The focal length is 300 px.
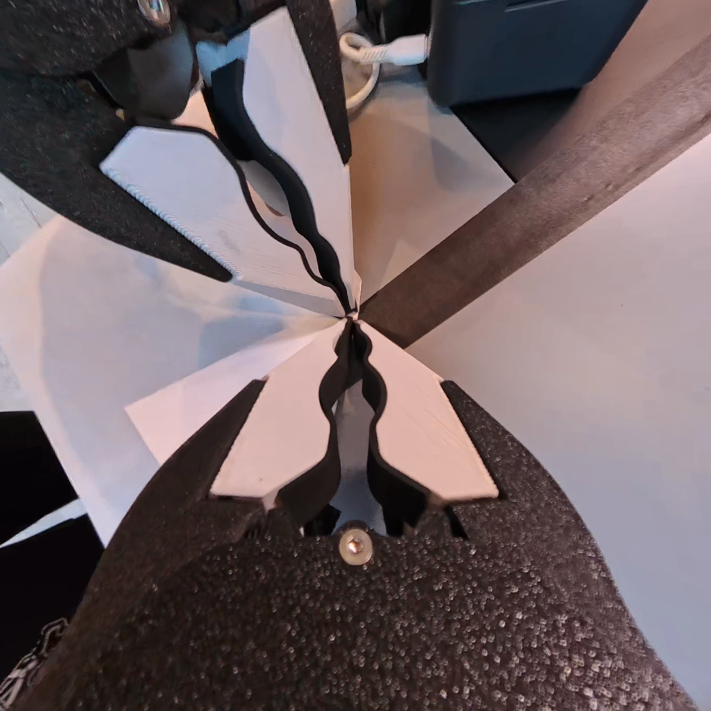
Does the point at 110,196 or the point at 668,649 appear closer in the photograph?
the point at 110,196

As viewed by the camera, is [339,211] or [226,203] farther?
[339,211]

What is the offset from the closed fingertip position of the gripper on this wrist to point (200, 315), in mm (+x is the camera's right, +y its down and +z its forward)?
(-89, -9, 19)

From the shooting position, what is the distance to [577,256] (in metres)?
0.138

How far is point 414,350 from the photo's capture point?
15.1 centimetres

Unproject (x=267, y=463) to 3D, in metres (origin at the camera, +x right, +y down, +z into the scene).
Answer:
(-0.021, 0.025, 0.070)

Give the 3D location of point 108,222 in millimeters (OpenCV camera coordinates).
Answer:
(-61, -33, 74)

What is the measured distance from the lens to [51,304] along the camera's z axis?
0.191m

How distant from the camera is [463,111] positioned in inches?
5.84

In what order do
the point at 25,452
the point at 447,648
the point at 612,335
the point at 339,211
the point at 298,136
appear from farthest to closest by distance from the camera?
the point at 25,452 → the point at 612,335 → the point at 339,211 → the point at 298,136 → the point at 447,648

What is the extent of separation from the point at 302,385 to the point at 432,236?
0.344ft

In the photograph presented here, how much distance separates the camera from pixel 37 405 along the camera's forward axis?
0.627 feet

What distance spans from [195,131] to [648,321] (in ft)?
0.606

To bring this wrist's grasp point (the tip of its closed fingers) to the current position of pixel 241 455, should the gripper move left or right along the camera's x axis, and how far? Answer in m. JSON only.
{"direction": "left", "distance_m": 0.028}

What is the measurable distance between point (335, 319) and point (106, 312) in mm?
145

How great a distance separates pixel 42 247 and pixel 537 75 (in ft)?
0.962

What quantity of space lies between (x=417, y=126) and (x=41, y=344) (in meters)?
0.260

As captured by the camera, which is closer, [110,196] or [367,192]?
[110,196]

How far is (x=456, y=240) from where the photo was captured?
148 millimetres

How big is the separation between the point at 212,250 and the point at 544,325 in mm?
142

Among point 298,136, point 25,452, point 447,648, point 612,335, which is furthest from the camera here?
point 25,452

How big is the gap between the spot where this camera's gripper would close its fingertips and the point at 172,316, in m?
0.110

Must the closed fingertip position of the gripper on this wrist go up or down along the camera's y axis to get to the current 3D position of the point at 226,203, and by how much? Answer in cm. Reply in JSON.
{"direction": "up", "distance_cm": 3.0}

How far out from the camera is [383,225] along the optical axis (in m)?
0.154

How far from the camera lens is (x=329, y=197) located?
0.108 meters

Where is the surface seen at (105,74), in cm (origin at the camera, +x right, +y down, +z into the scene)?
(-5.3, -5.9, 6.3)

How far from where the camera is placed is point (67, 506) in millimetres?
481
